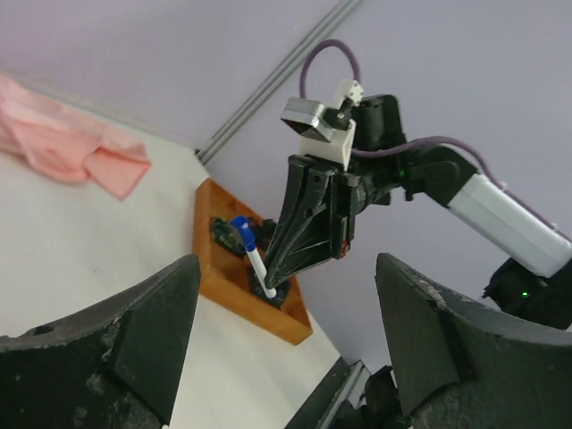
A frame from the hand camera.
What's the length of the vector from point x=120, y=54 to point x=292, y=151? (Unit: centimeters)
47.7 cm.
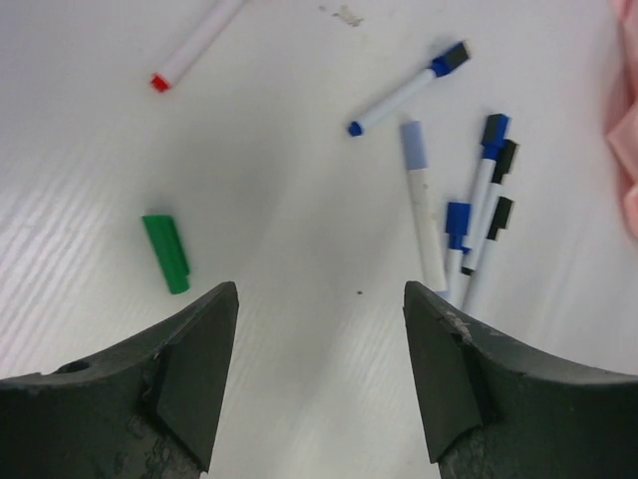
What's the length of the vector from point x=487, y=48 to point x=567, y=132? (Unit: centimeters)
11.2 cm.
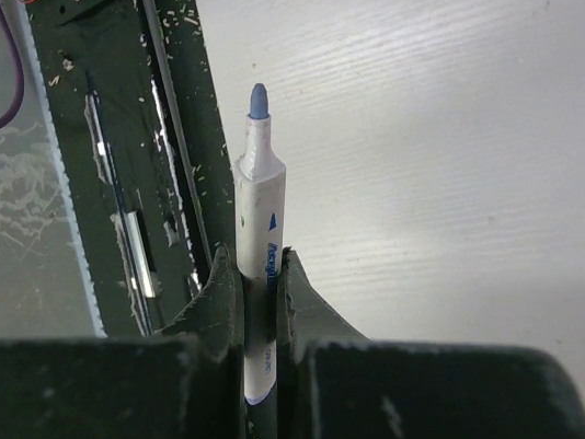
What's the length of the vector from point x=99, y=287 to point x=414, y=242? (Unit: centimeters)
26.4 cm.
